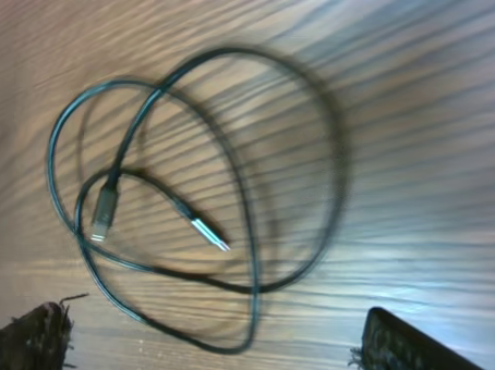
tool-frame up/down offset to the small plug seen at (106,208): Down 0.04 metres
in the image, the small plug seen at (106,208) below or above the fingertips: Above
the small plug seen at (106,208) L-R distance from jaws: Left 0.08 metres
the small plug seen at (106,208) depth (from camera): 0.24 metres
